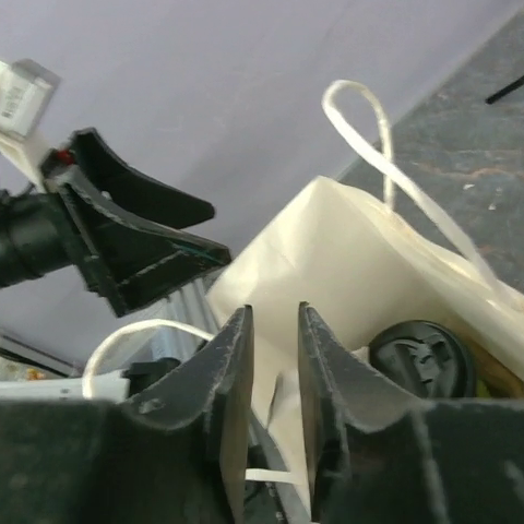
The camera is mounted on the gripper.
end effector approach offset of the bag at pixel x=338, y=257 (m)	0.124
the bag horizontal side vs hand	right
